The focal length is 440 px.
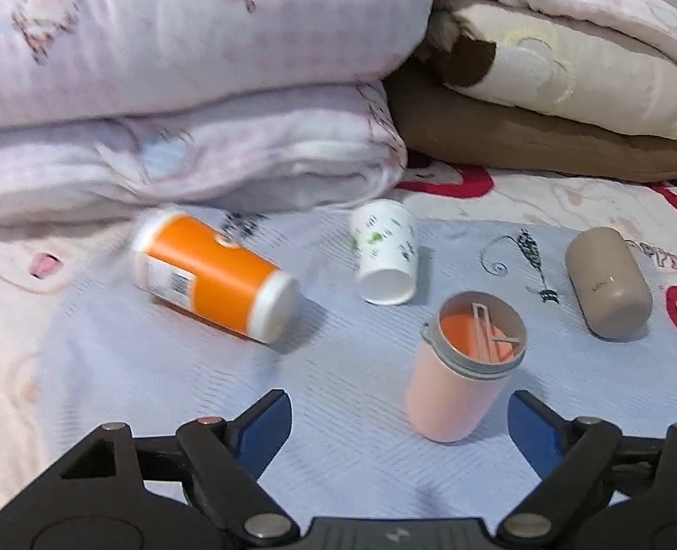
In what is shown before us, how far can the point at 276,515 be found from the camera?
0.063 m

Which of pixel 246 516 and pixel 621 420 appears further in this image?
pixel 621 420

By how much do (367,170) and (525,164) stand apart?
11.50 inches

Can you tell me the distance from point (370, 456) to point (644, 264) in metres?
0.496

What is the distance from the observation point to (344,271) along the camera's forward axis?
43.9 centimetres

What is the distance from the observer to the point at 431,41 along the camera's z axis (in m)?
0.556

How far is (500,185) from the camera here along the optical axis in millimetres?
620

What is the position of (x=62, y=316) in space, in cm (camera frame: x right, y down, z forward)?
(-26.9, 3.6, 36.6)

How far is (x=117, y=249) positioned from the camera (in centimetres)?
43.7

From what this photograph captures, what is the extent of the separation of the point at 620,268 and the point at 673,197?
1.575 ft

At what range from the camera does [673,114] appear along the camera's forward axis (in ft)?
1.835

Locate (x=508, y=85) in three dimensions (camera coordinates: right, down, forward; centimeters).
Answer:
(22.5, -26.3, 53.4)

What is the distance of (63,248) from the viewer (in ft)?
1.483

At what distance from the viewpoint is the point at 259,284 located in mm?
336

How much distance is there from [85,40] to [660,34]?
78.3 centimetres

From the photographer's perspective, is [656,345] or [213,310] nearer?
[213,310]

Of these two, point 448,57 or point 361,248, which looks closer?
point 361,248
